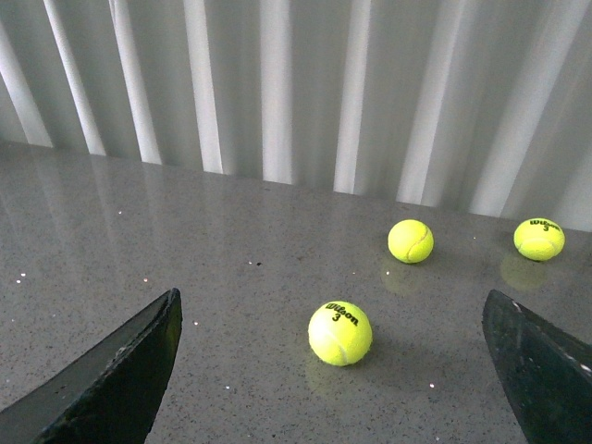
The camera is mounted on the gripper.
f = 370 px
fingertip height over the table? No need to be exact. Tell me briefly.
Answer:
The tool tip's height over the table is 27cm.
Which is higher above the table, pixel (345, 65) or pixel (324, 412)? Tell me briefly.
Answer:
Of pixel (345, 65) and pixel (324, 412), pixel (345, 65) is higher.
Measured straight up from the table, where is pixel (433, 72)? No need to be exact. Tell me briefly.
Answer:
Measured up from the table, pixel (433, 72) is at 25cm.
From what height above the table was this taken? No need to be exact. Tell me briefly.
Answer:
The camera is 34cm above the table.
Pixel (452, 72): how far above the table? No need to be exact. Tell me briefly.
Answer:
Pixel (452, 72) is 25cm above the table.
